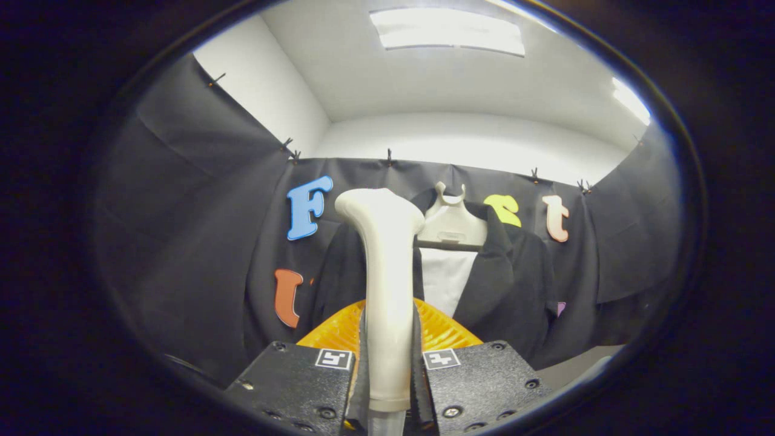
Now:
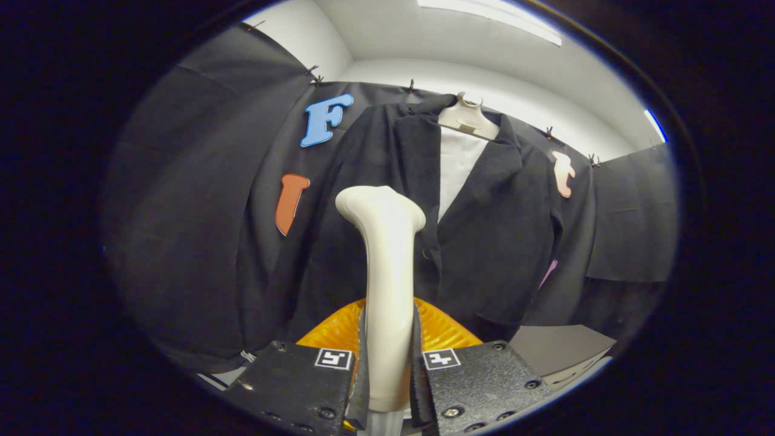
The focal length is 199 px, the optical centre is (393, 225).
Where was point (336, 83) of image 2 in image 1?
[314, 160]
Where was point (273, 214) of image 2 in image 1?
[272, 306]
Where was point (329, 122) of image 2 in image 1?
[312, 212]
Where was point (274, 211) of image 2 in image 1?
[273, 304]
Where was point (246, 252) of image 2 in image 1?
[252, 340]
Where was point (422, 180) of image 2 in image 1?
hidden
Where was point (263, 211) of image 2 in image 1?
[262, 303]
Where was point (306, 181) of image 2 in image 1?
[299, 277]
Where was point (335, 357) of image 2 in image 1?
on the gripper
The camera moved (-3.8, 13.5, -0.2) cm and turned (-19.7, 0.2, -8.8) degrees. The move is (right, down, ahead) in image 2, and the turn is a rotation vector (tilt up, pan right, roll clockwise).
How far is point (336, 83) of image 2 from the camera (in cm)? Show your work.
Match in image 1: (314, 160)
Lens distortion: too large to triangulate
Depth ~ 89.7 cm
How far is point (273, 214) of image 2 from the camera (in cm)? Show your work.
Match in image 1: (272, 306)
Lens distortion: too large to triangulate
Depth ~ 79.0 cm
